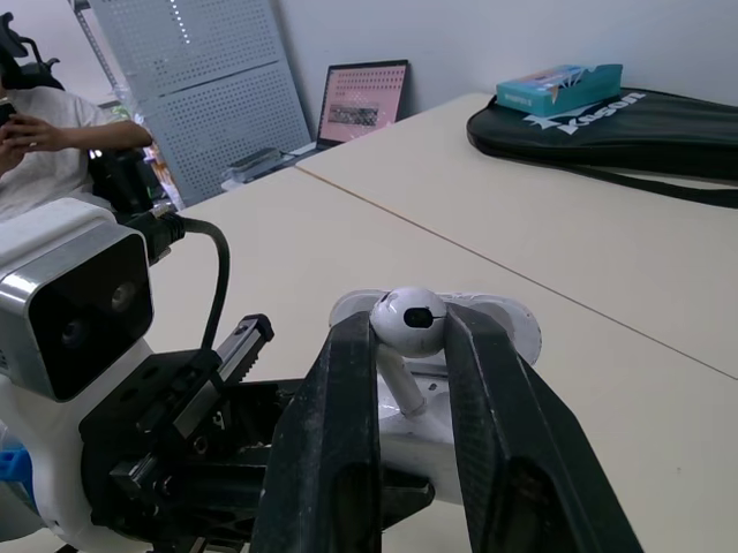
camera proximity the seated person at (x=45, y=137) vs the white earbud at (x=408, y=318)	The white earbud.
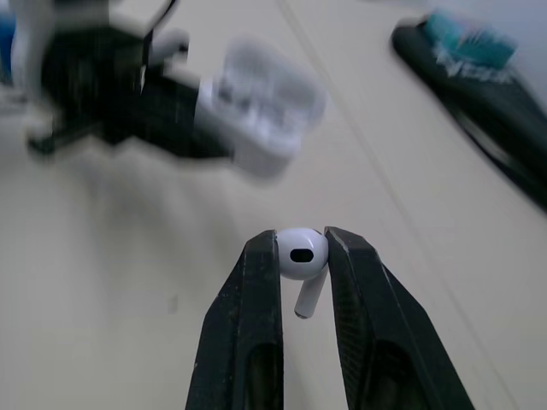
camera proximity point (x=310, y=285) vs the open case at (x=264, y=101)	Point (x=310, y=285).
